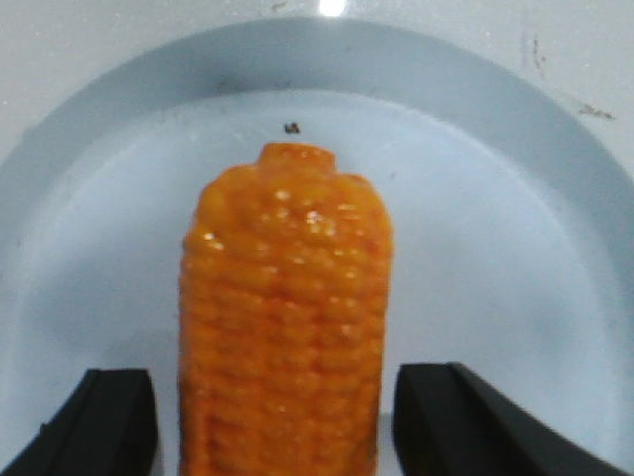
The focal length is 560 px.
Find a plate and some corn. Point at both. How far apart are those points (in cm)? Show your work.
Plate: at (510, 205), depth: about 15.2 cm
Corn: at (286, 263), depth: about 10.6 cm
Gap across the image: about 6.4 cm
Depth gap = 15.2 - 10.6 = 4.6 cm
Total distance = sqrt(gap across the image^2 + depth gap^2) = sqrt(6.4^2 + 4.6^2) = 7.9 cm
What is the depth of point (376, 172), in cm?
15.3
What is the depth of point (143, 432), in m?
0.108
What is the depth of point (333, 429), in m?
0.107
